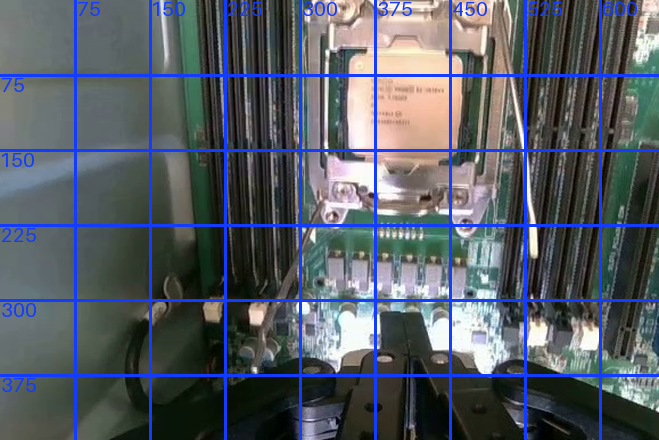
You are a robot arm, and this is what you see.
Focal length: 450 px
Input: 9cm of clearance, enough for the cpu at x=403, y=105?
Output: yep
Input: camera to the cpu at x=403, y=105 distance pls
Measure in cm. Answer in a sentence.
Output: Relative to the camera, the cpu at x=403, y=105 sits at a depth of 16.7cm.
